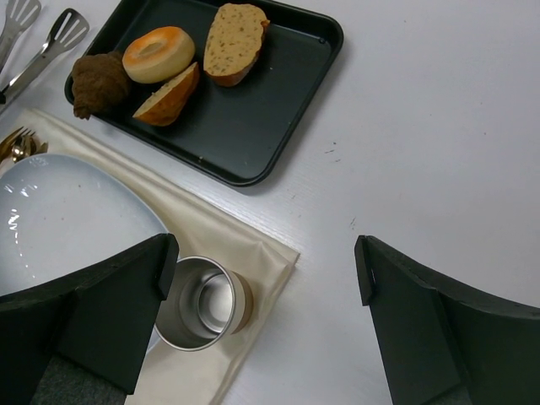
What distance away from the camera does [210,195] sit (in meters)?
0.392

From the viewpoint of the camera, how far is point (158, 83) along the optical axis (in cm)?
44.7

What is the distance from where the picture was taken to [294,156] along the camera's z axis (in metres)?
0.384

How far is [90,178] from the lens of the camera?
1.359 ft

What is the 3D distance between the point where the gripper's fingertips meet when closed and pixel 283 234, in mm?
213

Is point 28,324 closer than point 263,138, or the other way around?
point 28,324

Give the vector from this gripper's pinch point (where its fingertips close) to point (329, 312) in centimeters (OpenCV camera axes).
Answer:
(5.8, 9.3, 18.0)

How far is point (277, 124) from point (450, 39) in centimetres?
22.6

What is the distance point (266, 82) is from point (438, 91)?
8.01 inches

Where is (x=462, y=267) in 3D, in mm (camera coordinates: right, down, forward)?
(178, 64, 316)

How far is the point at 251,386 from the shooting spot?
0.326 m

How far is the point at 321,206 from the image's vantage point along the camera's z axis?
0.361 meters

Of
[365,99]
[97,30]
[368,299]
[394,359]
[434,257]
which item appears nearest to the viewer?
[394,359]

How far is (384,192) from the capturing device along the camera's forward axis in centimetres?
35.1

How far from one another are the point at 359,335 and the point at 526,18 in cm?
39.7

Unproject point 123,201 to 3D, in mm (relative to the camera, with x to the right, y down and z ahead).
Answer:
(-185, 1, 395)

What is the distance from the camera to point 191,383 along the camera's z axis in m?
0.332

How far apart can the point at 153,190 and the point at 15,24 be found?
0.436 meters

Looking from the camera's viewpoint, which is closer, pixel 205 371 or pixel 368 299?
pixel 368 299

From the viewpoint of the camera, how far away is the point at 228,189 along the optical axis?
390 mm

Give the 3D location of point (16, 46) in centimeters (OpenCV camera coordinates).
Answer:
(-43.1, -25.3, 54.1)

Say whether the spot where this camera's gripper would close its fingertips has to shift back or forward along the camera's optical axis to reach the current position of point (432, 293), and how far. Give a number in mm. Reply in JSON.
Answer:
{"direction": "back", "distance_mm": 68}

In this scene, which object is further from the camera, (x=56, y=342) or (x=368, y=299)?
(x=368, y=299)

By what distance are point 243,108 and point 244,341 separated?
27.1 centimetres

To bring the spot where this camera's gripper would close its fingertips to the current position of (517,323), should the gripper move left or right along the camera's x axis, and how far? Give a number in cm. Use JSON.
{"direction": "right", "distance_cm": 4.1}

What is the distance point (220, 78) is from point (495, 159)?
1.066 ft

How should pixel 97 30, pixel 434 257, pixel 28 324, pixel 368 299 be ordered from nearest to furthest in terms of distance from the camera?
pixel 28 324, pixel 368 299, pixel 434 257, pixel 97 30
